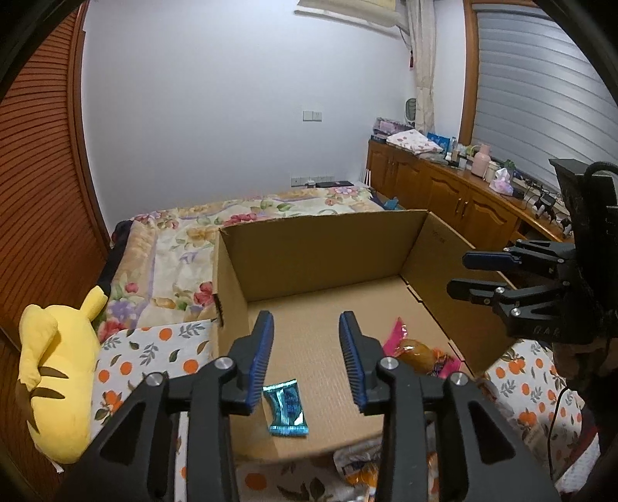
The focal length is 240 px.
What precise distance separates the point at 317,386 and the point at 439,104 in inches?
89.26

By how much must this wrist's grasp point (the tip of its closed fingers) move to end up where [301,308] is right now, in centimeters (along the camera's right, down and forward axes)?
(-0.8, 3.9, 19.9)

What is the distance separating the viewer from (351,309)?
33.3 cm

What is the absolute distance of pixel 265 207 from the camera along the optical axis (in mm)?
1215

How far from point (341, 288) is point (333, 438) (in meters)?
0.226

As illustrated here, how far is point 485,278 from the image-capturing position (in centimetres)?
23.5

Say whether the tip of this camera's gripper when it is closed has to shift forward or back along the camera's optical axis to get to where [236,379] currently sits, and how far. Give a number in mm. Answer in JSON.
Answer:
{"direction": "back", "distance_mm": 61}

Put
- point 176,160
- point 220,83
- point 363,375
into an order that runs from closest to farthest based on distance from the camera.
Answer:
point 363,375
point 220,83
point 176,160

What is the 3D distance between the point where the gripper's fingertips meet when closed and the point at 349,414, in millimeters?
158

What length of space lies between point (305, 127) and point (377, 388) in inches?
81.75

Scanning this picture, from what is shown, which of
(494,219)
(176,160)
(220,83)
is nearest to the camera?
(494,219)

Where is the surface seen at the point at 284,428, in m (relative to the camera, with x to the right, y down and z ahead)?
(-0.022, 0.166, 0.185)

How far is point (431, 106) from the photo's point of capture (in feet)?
5.076

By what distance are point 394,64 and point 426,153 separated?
1.071 m

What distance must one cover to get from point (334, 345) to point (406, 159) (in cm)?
179.5

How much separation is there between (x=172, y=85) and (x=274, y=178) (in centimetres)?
121.9

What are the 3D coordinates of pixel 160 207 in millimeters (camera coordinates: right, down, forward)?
(-1270, -425, 1746)

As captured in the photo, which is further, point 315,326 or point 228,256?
point 315,326

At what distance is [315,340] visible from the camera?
0.290m

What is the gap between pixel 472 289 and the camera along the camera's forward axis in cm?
15.5

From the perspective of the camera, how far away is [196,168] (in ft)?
5.543

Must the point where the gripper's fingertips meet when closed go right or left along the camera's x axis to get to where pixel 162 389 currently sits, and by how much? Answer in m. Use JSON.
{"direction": "left", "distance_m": 0.046}

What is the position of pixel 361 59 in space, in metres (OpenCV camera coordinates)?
(0.476, -1.744, 1.524)

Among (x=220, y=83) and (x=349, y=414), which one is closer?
(x=349, y=414)

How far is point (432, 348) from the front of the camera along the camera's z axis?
27.5cm

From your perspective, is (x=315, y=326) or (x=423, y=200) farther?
(x=423, y=200)

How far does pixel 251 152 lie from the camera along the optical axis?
1788 mm
